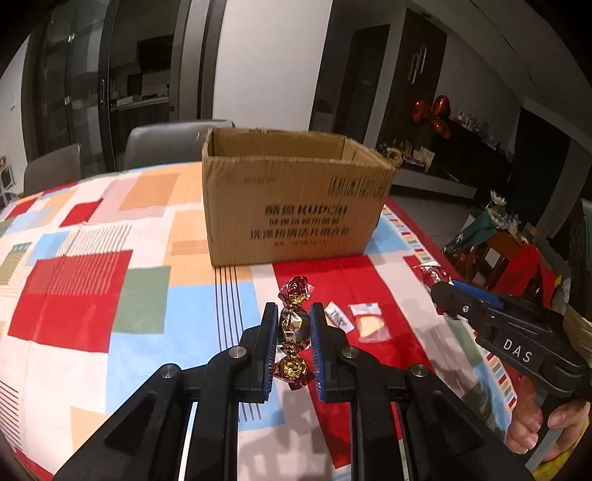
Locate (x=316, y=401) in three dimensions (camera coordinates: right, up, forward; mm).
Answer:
(22, -145, 185)

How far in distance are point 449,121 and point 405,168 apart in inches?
41.53

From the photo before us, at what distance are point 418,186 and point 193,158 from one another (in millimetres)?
2477

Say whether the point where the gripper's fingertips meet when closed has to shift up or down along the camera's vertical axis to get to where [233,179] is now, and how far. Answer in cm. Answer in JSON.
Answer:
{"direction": "up", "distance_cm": 10.6}

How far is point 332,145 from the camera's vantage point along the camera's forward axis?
35.8 cm

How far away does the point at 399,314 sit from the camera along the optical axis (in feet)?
0.911

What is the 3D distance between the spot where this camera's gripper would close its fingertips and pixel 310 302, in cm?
14.9

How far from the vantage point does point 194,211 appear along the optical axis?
15.22 inches

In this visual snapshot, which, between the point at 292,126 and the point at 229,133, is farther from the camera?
the point at 292,126

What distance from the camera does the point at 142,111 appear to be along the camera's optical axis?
2.199m

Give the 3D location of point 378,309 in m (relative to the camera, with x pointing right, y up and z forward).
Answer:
(0.112, -0.076, 0.278)

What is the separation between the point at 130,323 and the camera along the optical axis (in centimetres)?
20.7

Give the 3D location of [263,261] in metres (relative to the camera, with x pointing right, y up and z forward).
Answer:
(-0.040, -0.014, 0.307)

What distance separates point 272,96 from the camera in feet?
3.603

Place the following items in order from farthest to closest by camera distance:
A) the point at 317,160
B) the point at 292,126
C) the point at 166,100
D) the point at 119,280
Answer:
the point at 166,100 → the point at 292,126 → the point at 119,280 → the point at 317,160

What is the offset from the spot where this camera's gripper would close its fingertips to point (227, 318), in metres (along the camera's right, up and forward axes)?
(-0.074, -0.041, 0.112)

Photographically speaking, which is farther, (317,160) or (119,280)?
(119,280)

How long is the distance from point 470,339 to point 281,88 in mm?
1395

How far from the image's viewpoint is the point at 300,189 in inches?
9.53

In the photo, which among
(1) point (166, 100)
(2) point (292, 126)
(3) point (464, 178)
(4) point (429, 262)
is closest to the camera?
(4) point (429, 262)

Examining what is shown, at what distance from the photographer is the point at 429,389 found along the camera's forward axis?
2.10 inches

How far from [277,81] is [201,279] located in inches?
49.60

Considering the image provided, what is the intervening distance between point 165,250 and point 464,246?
68.9 centimetres

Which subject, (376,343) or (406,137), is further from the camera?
(406,137)

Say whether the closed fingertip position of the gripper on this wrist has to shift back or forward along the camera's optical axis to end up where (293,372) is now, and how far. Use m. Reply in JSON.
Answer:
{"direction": "back", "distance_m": 0.027}

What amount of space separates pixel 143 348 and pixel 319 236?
0.256m

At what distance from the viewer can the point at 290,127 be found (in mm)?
1263
